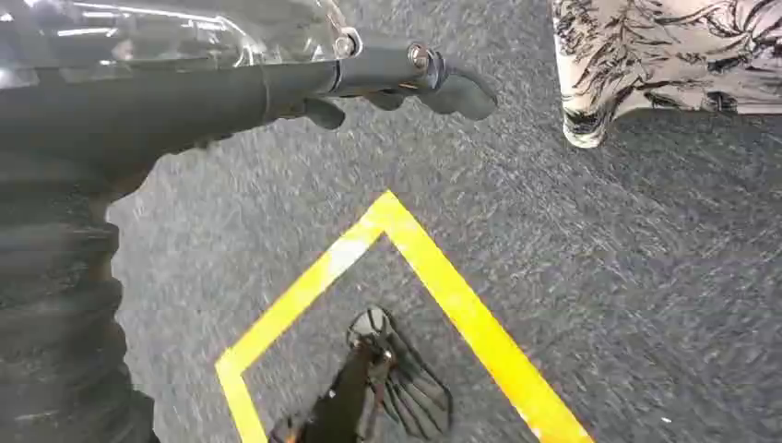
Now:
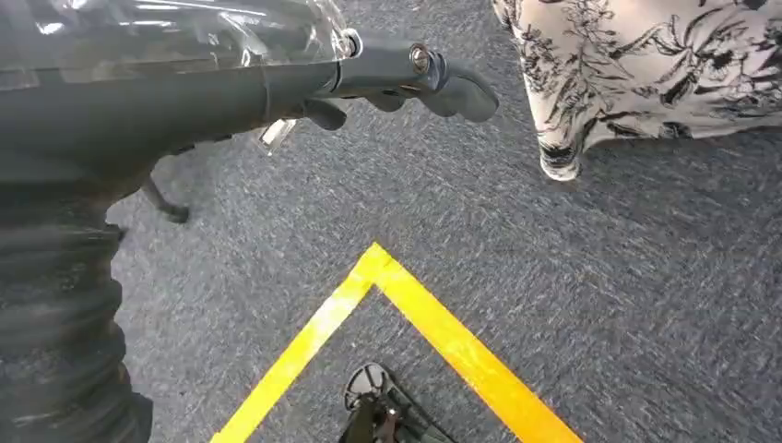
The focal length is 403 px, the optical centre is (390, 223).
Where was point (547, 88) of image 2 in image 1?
[580, 51]
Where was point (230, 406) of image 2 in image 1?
[241, 328]
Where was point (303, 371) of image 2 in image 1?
[310, 305]
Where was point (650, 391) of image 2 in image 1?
[636, 368]
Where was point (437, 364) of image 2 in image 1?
[436, 315]
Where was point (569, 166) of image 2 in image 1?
[592, 133]
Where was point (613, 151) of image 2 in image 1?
[647, 124]
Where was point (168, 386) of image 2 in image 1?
[186, 302]
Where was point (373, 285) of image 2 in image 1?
[382, 233]
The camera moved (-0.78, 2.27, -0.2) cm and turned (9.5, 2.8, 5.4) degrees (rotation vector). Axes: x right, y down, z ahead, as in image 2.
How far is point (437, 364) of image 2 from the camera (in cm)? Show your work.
Same point in image 1: (436, 315)
Lens distortion: small
Corrected for the turn = (436, 315) rotated by (-9.5, -2.8, -5.4) degrees = (430, 384)
Parallax in y = 384 - 364 = 20 px
Pixels from centre = 384 - 223 = 161 px
Depth = (focal length · move down - pixels from centre · move ahead) / parallax = (403 · 2.27 - 161 · (-0.2)) / 20 = (914.81 - (-32.2)) / 20 = 947.01 / 20 = 47.4 cm
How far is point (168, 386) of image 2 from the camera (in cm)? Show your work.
Same point in image 1: (186, 302)
Lens distortion: small
Corrected for the turn = (186, 302) rotated by (-9.5, -2.8, -5.4) degrees = (161, 399)
Parallax in y = 399 - 386 = 13 px
Pixels from centre = 399 - 223 = 176 px
Depth = (focal length · move down - pixels from centre · move ahead) / parallax = (403 · 2.27 - 176 · (-0.2)) / 13 = (914.81 - (-35.2)) / 13 = 950.01 / 13 = 73.1 cm
